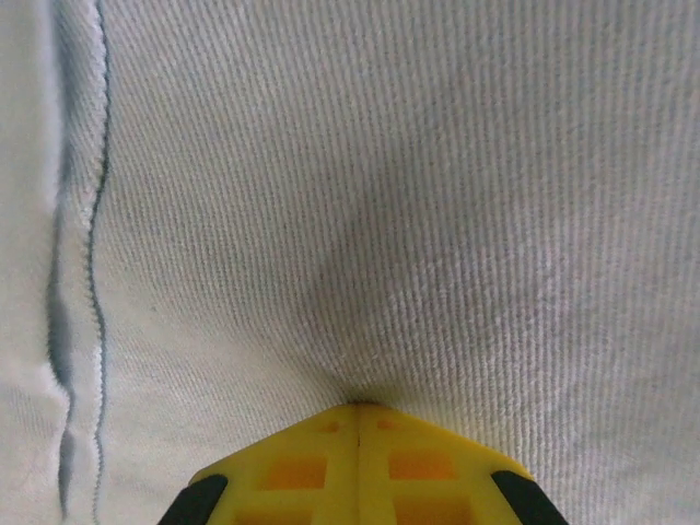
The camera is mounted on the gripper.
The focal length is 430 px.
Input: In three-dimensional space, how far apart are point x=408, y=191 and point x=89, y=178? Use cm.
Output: The 3D distance between point x=408, y=191 and point x=89, y=178 comes to 6cm.
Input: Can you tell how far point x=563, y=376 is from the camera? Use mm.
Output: The distance between the lens and point x=563, y=376 is 77mm.
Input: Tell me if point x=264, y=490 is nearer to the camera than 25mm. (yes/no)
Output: no
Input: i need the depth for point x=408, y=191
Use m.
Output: The distance between the lens and point x=408, y=191 is 0.07m.
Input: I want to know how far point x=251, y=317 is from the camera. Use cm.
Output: Along the camera's viewing axis, point x=251, y=317 is 9cm out.
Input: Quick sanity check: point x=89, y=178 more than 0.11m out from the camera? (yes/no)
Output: no
